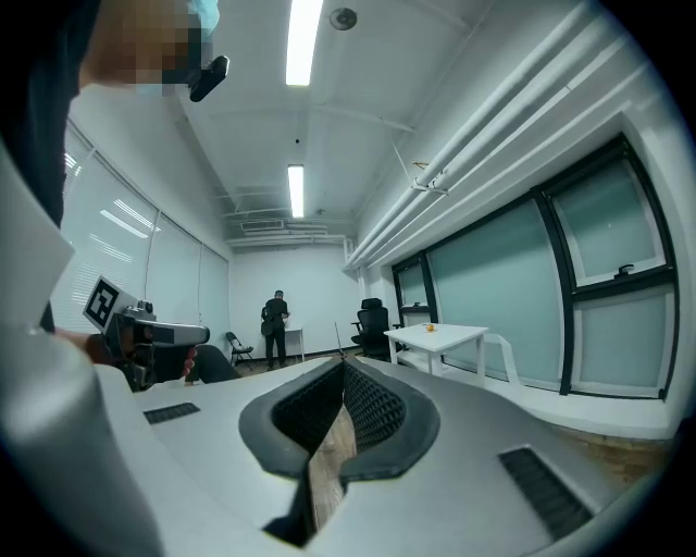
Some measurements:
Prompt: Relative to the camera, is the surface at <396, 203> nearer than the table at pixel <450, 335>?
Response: No.

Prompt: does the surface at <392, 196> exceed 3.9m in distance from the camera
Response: No.

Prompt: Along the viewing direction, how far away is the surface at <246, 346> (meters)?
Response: 3.234m.

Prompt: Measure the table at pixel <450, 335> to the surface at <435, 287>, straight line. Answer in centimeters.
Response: 123.8cm.

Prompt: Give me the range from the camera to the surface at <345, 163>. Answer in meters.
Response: 2.420m.

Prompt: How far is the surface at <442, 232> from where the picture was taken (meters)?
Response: 1.753m.

